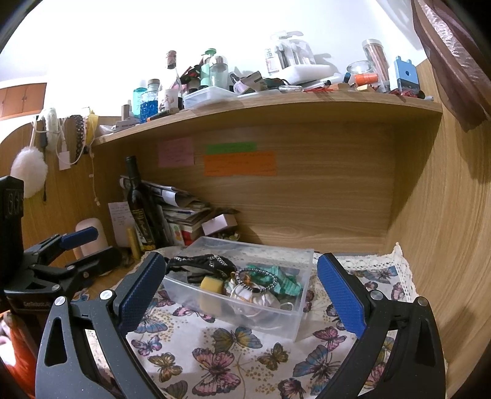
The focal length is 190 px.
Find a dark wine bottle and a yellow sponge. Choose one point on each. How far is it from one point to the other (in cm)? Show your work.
Dark wine bottle: at (140, 209), depth ~ 40.6 cm
Yellow sponge: at (211, 287), depth ~ 27.4 cm
Offset in the image plane ~ 22.6 cm
Depth offset = 40.6 - 27.4 = 13.2 cm
Straight-line distance = sqrt(offset in the image plane**2 + depth offset**2) = sqrt(22.6**2 + 13.2**2) = 26.2 cm
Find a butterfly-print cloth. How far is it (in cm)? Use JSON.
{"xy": [215, 362], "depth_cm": 19.3}
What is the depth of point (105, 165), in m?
0.438
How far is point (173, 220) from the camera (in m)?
0.464
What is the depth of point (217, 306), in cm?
25.9
